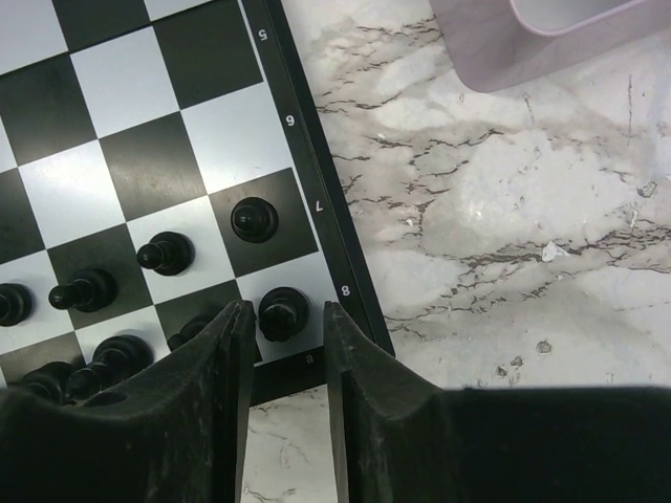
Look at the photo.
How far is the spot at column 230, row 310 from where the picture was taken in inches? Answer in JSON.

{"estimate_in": 5.2}

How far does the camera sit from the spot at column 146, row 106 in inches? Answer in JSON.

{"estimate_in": 6.2}

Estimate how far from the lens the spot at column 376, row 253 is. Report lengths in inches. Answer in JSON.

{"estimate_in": 7.1}

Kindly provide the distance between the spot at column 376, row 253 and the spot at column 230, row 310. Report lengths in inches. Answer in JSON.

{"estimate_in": 2.7}

